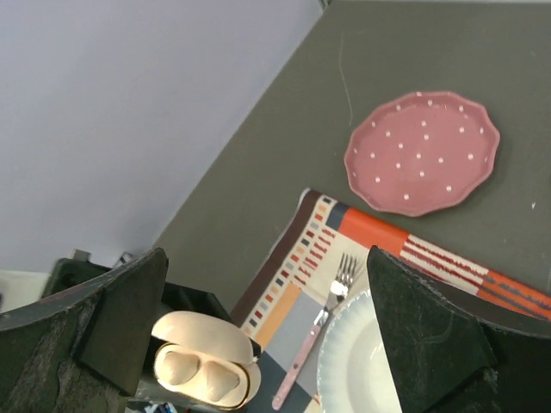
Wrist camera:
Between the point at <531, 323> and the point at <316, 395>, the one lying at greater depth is the point at <316, 395>.
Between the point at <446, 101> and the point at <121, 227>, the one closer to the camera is the point at <446, 101>.
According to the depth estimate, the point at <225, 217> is 611 mm from the camera.
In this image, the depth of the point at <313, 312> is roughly 452 mm.
